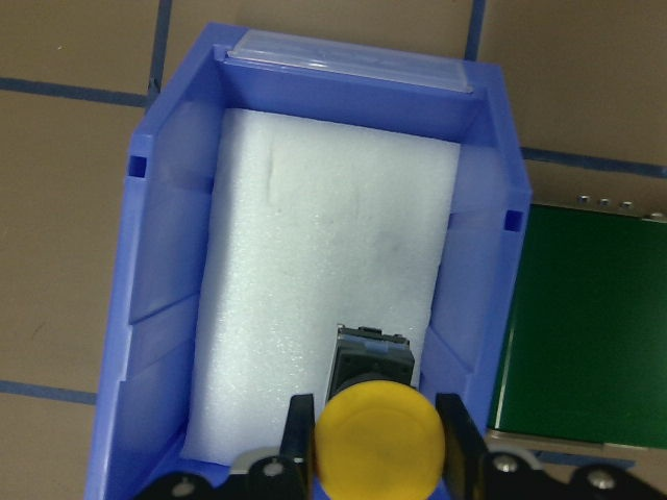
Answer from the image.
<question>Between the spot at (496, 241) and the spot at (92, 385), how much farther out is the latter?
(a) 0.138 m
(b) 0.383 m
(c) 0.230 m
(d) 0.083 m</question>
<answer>(a)</answer>
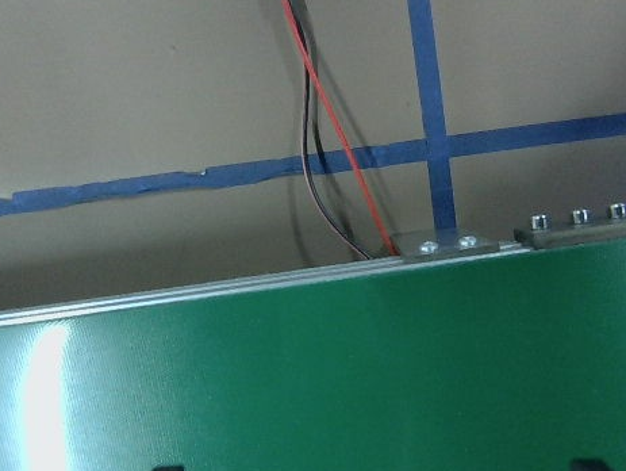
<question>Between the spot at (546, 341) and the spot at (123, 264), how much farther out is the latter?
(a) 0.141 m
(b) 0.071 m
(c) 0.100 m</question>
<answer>(b)</answer>
